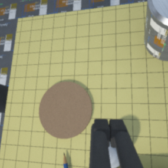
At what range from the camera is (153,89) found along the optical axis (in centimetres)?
27.2

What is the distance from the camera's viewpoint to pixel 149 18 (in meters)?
0.203

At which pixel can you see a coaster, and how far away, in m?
[65, 110], 0.300 m

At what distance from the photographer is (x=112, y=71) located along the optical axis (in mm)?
296

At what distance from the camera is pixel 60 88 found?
31.1 centimetres

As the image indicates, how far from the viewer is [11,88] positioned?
34.3 cm

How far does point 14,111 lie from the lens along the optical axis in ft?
1.086

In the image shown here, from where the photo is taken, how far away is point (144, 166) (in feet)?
0.837
